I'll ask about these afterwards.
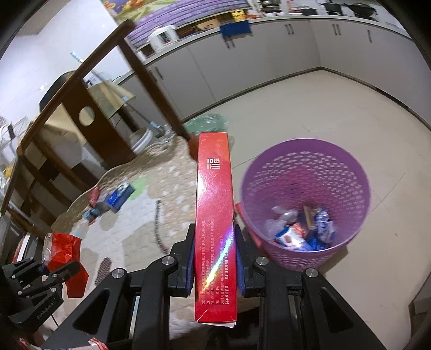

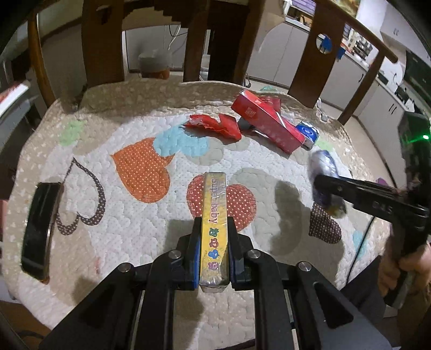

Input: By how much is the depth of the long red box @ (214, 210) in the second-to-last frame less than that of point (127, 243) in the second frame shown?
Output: 6.2 centimetres
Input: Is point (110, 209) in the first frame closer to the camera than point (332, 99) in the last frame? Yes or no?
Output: Yes
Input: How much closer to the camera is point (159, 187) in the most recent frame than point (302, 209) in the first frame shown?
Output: 16.7 centimetres
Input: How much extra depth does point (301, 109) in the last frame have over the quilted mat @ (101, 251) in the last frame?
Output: About 20.4 centimetres
